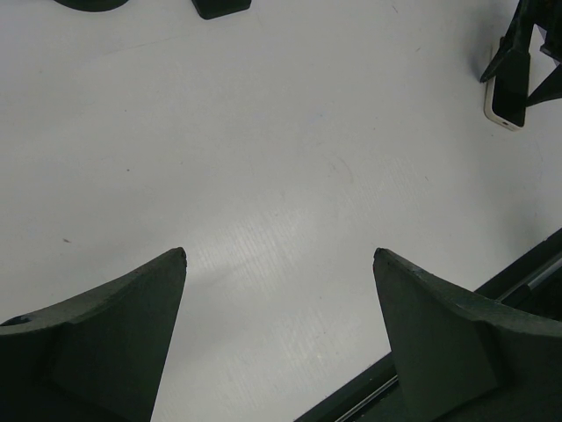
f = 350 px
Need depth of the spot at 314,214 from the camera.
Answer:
~16.2 inches
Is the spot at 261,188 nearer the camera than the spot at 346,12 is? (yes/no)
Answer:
yes
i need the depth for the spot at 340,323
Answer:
~15.8 inches
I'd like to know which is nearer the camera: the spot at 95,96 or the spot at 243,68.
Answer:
the spot at 95,96
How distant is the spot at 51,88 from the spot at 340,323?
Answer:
~15.6 inches
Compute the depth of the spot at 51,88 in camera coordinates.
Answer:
~13.4 inches
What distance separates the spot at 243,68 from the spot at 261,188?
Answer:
~5.8 inches
